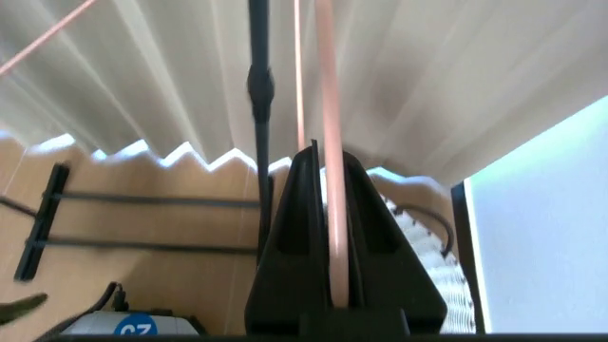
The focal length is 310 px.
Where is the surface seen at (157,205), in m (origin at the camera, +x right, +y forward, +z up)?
(-0.481, 1.034, -0.116)

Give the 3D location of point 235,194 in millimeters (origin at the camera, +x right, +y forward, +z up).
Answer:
(-230, 1078, -81)

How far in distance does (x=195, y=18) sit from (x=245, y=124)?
41.5 centimetres

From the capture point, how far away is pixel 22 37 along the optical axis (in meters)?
0.622

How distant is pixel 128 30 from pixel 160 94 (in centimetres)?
22.6

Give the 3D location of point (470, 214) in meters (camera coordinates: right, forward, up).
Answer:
(0.568, 1.036, -0.145)

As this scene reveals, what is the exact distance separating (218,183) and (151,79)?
16.43 inches

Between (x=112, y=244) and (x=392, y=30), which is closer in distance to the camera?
(x=392, y=30)

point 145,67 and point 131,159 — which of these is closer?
point 145,67

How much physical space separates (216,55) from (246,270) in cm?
65.7

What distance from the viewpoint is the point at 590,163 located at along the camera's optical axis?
2.211ft

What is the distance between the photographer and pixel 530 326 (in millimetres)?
815

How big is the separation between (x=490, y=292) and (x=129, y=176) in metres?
1.219

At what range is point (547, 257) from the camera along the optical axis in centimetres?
77.7

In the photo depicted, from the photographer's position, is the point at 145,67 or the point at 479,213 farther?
the point at 479,213

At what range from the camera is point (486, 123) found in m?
0.856

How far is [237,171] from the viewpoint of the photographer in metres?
1.105

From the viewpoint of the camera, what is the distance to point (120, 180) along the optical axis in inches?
41.27

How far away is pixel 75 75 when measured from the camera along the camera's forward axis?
0.751 meters

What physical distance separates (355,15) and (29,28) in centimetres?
65.5

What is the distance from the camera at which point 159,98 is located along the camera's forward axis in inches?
33.69
